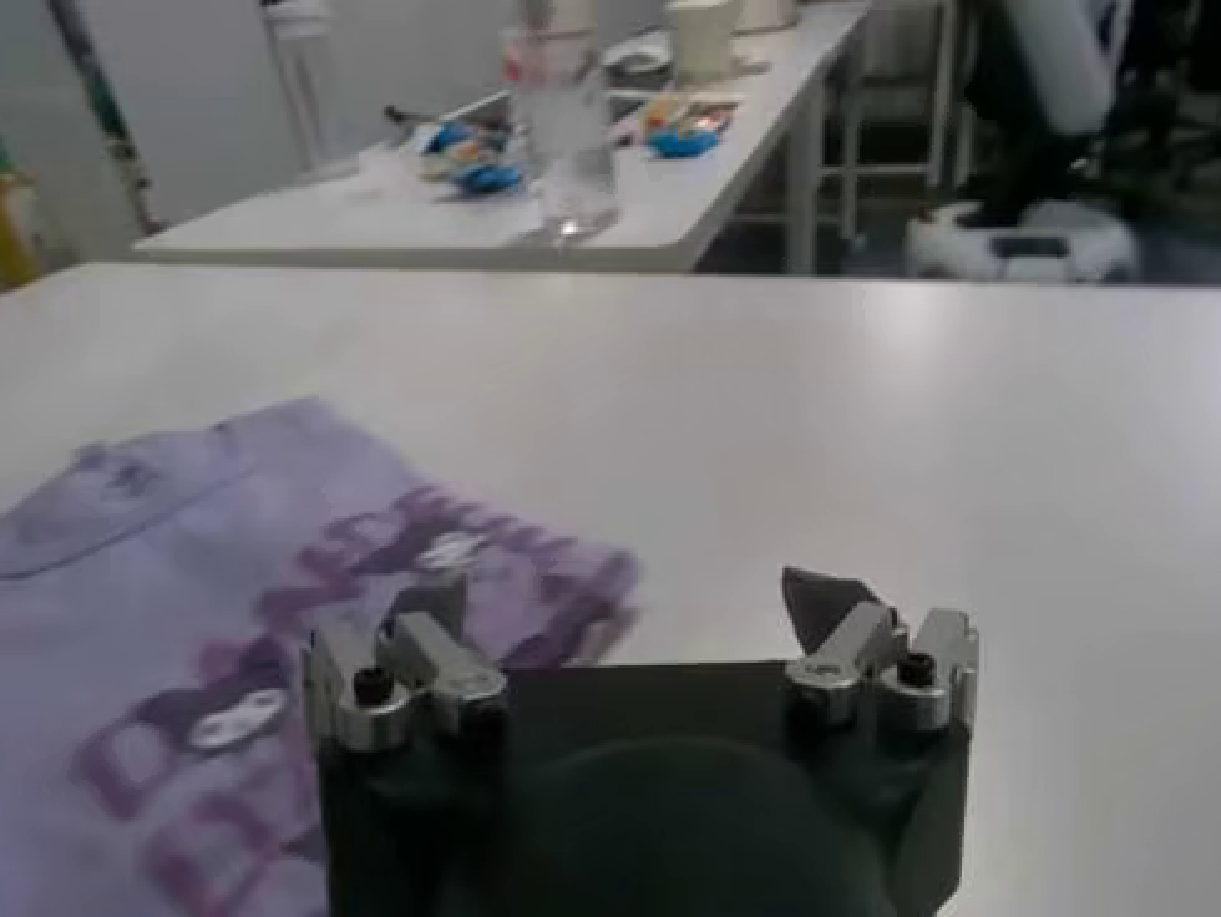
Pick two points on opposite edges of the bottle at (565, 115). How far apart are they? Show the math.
Actual size ≈ 7.2 cm
Opposite edges: (517, 124), (606, 108)
Size in the image = sqrt((606 - 517)^2 + (124 - 108)^2) = 90 px
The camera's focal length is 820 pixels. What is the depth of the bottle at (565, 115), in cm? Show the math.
Distance from the camera = focal length * actual size / size in the image = 820 * 7.2 / 90 = 65.6 cm
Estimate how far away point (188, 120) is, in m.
1.165
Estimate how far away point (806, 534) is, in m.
0.320
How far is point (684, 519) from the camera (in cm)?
33.8
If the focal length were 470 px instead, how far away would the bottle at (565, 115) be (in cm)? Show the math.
Distance from the camera = focal length * actual size / size in the image = 470 * 7.2 / 90 = 37.6 cm
